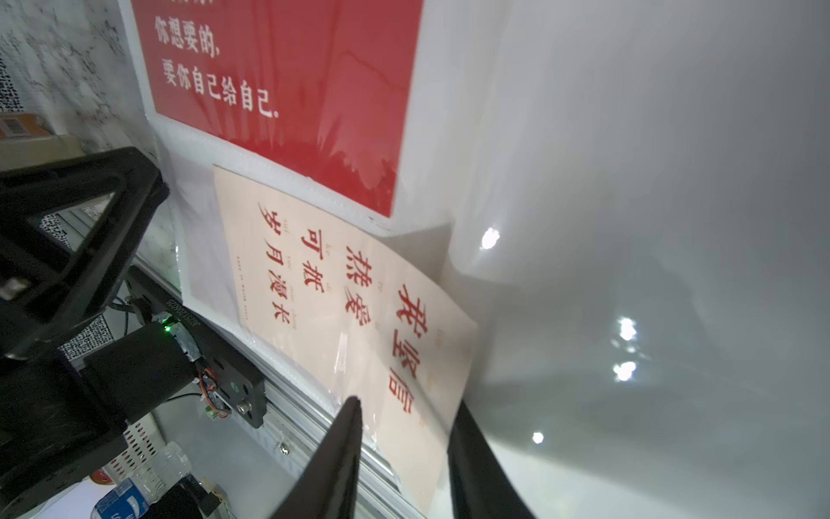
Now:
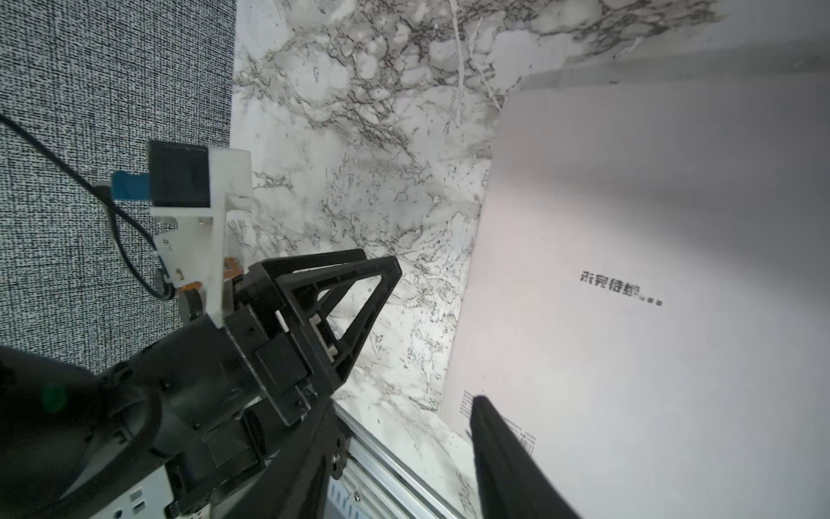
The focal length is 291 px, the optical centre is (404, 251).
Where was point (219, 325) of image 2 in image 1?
moved
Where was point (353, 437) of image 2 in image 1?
[267, 382]
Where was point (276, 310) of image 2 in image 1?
moved
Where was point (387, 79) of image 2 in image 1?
out of view
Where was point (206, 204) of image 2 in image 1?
moved
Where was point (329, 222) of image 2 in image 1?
out of view
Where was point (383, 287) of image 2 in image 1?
moved
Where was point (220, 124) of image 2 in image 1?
out of view
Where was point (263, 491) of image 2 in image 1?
on the gripper
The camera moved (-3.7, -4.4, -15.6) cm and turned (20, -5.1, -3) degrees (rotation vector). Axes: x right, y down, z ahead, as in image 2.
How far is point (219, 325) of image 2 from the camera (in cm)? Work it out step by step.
In image 1: it moved, so can't triangulate
Depth ~ 15.6 cm
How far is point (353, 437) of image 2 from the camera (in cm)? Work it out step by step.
In image 1: (267, 382)
Lens distortion: small, but non-square pixels can throw off triangulation
Depth ~ 35.5 cm
